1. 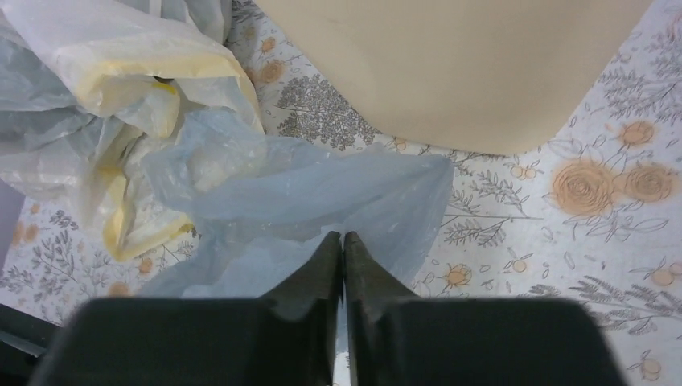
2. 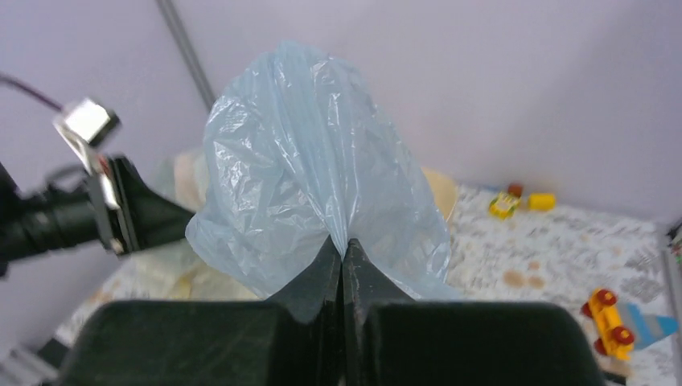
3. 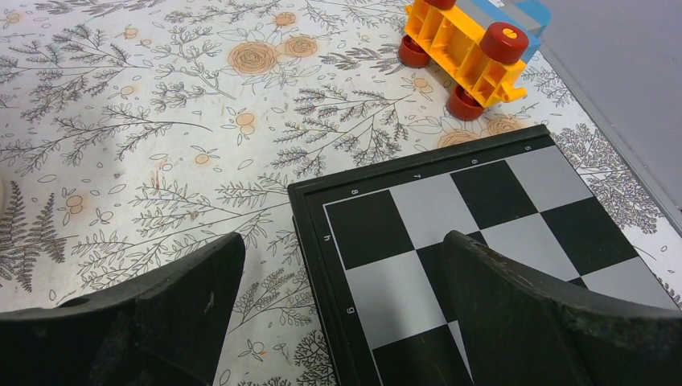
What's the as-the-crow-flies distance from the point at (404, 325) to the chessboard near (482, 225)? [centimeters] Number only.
6.5
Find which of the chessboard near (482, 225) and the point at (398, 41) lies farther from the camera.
point at (398, 41)
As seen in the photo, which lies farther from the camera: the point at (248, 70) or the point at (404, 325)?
point at (248, 70)
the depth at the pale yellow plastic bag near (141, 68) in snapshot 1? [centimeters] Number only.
22.7
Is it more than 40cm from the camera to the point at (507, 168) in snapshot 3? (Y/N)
N
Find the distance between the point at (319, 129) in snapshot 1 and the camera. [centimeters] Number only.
36.5
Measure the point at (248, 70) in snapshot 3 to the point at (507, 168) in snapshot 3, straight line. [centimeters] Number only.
20.3
